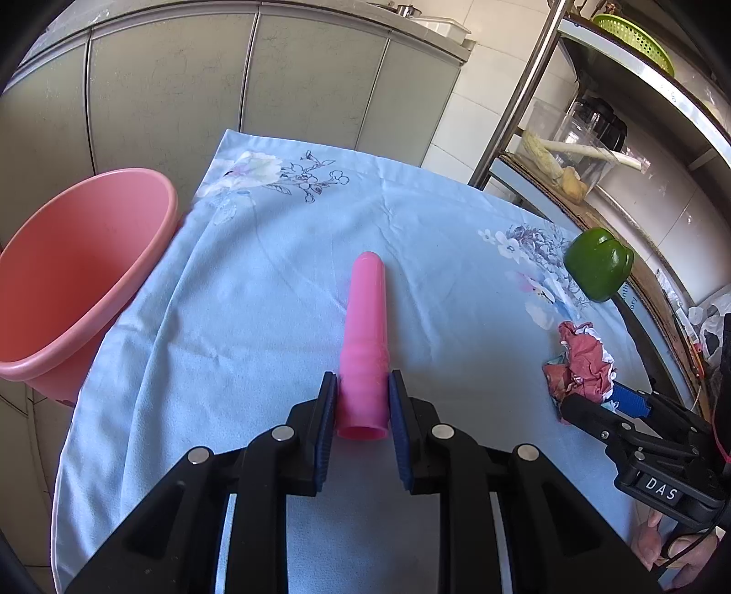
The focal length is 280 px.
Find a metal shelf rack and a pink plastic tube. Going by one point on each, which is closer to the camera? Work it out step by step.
Metal shelf rack: pixel (516, 101), depth ≈ 38.4 cm
Pink plastic tube: pixel (364, 338), depth ≈ 13.0 cm
Comparison: 13.0 < 38.4
Closer to the camera: pink plastic tube
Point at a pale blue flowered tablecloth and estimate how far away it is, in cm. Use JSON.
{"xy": [256, 320], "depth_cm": 14.3}
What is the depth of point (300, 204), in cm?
21.3
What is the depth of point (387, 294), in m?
0.181
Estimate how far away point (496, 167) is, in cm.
48.8
